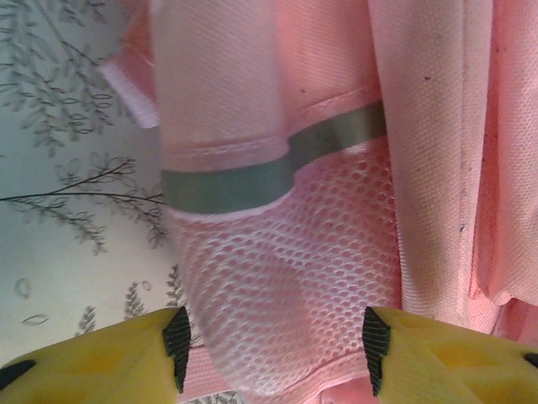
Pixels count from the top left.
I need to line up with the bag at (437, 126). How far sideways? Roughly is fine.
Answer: Right by 4 cm.
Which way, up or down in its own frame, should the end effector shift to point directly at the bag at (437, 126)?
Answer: Up.
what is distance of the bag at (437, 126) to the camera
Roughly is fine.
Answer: 9 cm.
